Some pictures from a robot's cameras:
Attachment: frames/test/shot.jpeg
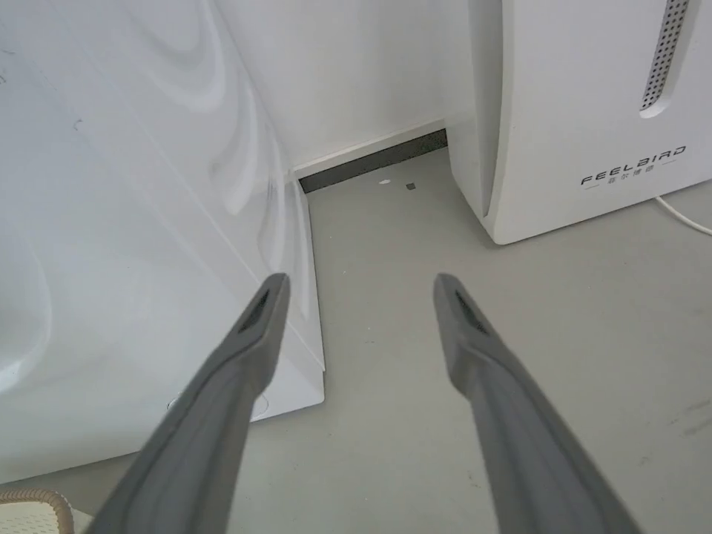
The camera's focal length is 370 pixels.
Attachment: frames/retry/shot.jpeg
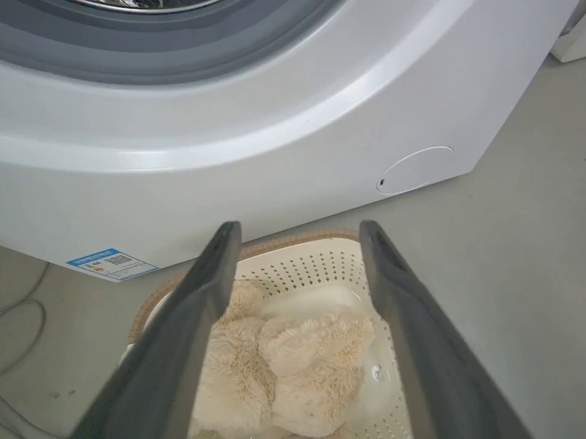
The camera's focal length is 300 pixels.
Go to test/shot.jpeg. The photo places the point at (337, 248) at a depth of seventy centimetres.
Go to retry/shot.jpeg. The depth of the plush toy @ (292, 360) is thirty centimetres.
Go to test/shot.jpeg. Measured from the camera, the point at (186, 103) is thirty-three centimetres away.
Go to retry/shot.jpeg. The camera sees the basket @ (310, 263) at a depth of thirty-seven centimetres.
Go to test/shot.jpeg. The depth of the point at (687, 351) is forty-one centimetres.
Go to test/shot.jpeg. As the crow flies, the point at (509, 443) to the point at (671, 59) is fifty centimetres.
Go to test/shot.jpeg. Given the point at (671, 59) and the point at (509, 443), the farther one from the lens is the point at (671, 59).
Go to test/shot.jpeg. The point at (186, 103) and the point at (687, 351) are sixty centimetres apart.
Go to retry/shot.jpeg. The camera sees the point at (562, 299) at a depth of forty centimetres.
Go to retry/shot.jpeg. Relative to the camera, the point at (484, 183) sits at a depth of forty-nine centimetres.
